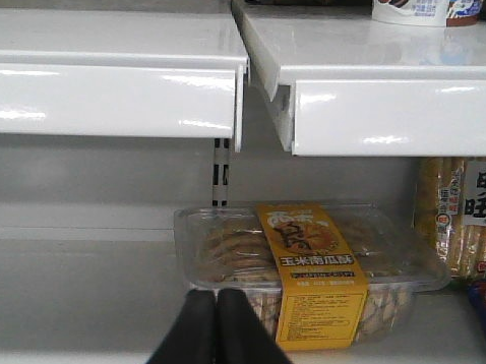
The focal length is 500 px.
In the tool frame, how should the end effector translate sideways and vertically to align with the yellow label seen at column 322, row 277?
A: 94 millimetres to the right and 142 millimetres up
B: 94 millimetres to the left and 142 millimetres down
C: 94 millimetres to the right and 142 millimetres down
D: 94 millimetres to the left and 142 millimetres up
C
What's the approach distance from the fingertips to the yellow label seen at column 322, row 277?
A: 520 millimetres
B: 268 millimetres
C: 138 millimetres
B
